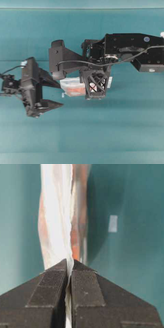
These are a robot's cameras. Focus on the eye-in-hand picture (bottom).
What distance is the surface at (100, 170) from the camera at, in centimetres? 32.2 centimetres
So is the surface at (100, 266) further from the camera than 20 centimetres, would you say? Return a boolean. True
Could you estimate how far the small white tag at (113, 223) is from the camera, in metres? 0.340 metres
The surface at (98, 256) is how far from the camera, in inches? 13.8 inches
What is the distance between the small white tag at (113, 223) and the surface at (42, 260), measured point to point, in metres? 0.089 metres
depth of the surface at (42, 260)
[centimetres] 35.2 centimetres
